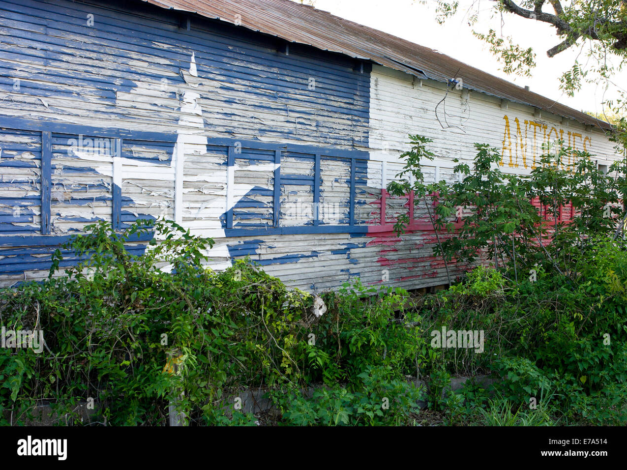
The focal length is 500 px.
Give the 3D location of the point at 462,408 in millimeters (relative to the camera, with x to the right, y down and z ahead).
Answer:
(1621, 1898, 5489)

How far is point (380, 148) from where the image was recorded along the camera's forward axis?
9910mm

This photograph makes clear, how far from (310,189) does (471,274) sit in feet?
10.5

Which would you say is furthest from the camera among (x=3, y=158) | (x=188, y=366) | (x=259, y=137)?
(x=259, y=137)

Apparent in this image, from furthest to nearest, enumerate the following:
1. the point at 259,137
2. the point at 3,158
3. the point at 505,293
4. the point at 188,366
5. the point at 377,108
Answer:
1. the point at 377,108
2. the point at 259,137
3. the point at 505,293
4. the point at 3,158
5. the point at 188,366

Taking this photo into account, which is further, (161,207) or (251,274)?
(161,207)

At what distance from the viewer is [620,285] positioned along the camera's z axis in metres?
5.98

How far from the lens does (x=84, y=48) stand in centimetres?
625

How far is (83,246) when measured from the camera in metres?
4.34

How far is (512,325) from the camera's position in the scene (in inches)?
254

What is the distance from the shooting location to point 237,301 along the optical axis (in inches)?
184

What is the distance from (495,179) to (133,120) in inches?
239

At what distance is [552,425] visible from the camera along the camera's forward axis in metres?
5.36

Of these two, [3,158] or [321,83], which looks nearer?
[3,158]

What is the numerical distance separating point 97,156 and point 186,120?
1393 mm

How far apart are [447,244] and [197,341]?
21.4ft

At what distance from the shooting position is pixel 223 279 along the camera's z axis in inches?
189

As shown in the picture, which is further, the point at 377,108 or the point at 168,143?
the point at 377,108

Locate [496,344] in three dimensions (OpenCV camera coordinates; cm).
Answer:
(234, 141, 643)

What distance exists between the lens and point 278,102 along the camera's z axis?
8.23 meters

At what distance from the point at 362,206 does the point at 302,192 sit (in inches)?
60.6

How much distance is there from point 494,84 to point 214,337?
45.0ft

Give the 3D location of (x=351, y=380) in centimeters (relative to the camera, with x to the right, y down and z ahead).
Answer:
(39, 150, 518)
